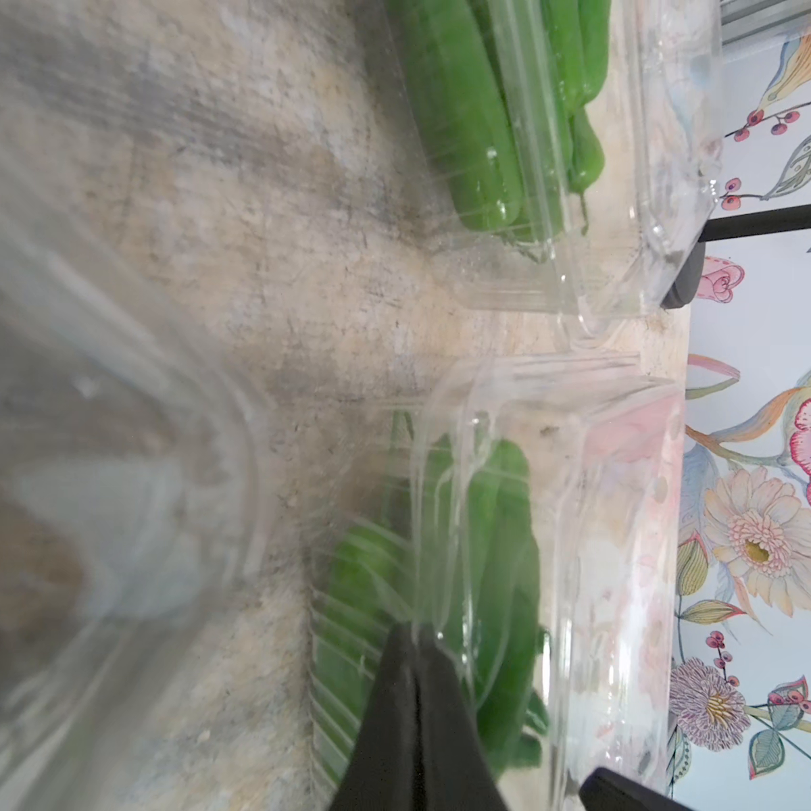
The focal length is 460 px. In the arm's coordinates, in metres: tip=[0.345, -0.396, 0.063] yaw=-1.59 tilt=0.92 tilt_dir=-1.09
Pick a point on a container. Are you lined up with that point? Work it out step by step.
Container: at (21, 485)
Going straight down, the gripper lands at: (286, 580)
Error right in the image: about -0.055 m
Error up in the image: about 0.036 m
Image right, in the arm's axes = (cos(yaw), sin(yaw)) = (cos(-1.59), sin(-1.59)) = (-0.019, -1.000)
Image up, in the arm's axes = (-sin(yaw), cos(yaw)) = (1.000, -0.019)
Move = error right * image right + error up * image up = -0.055 * (-0.019, -1.000) + 0.036 * (1.000, -0.019) = (0.037, 0.054) m
Target = tip + move = (0.345, -0.396) + (0.037, 0.054) = (0.382, -0.342) m
Length of the move = sqrt(0.037^2 + 0.054^2) = 0.065 m
Lined up (within 0.02 m)? 0.065 >= 0.02, so no
